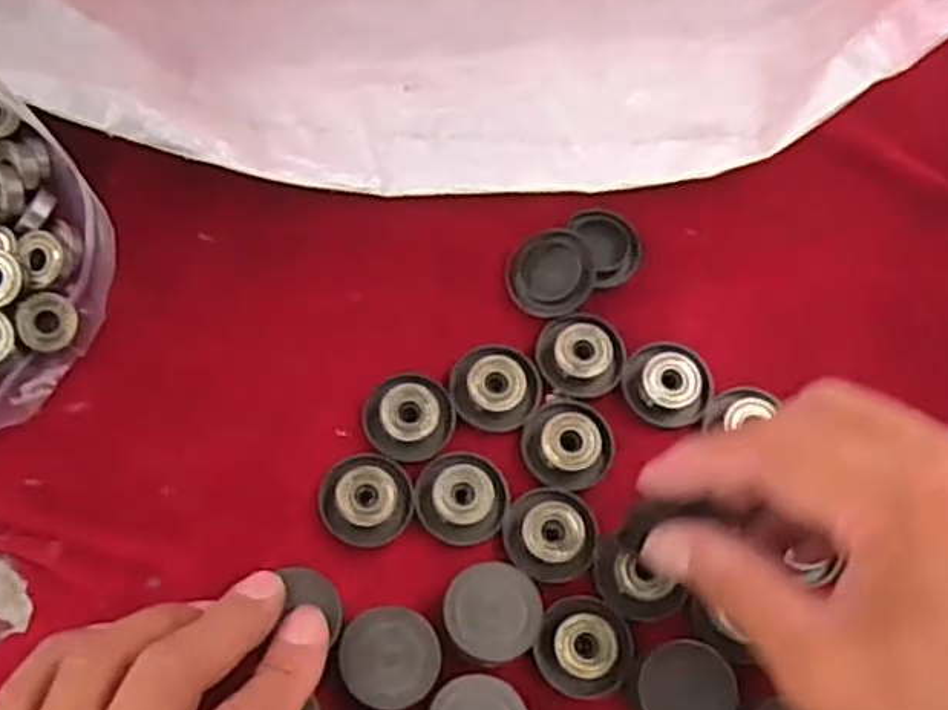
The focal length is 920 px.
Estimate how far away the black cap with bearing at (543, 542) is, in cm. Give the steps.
Endpoints: (549, 489), (549, 584)
Actual span ≈ 3.4 cm
Span in pixels = 584 − 489 = 95 px
Depth = focal length × actual span ÷ span in pixels = 920 × 3.4 ÷ 95 = 32.9 cm
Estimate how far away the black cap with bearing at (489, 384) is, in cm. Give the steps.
Endpoints: (448, 389), (541, 389)
Actual span ≈ 3.4 cm
Span in pixels = 541 − 448 = 93 px
Depth = focal length × actual span ÷ span in pixels = 920 × 3.4 ÷ 93 = 33.6 cm
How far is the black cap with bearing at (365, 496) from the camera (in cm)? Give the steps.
Endpoints: (365, 454), (365, 549)
Actual span ≈ 3.4 cm
Span in pixels = 549 − 454 = 95 px
Depth = focal length × actual span ÷ span in pixels = 920 × 3.4 ÷ 95 = 32.9 cm
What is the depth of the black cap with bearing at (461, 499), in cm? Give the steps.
Endpoints: (415, 499), (509, 499)
Actual span ≈ 3.3 cm
Span in pixels = 509 − 415 = 94 px
Depth = focal length × actual span ÷ span in pixels = 920 × 3.3 ÷ 94 = 32.3 cm
